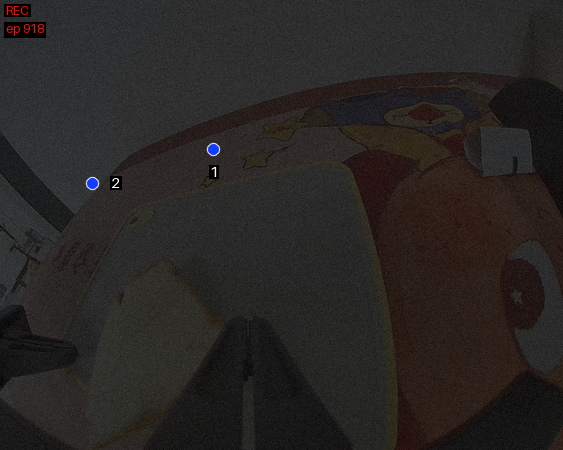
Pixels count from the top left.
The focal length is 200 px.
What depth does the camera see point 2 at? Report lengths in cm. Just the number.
60.0
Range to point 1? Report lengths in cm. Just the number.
26.9
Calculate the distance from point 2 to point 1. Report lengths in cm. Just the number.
74.9
